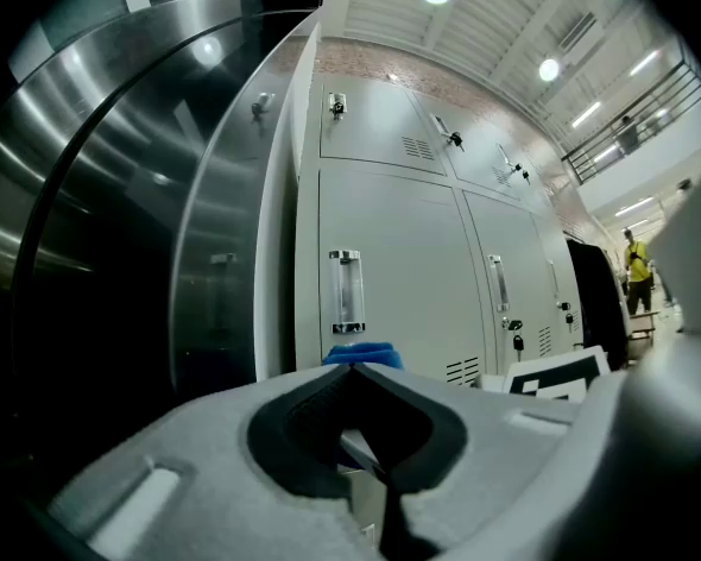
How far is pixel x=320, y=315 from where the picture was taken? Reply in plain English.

I'd say 21.8 cm.

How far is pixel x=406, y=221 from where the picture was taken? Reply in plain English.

I'd say 27.2 cm.

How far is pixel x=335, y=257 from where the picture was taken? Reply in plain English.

I'd say 23.8 cm.

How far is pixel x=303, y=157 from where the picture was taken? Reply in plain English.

I'd say 27.0 cm.

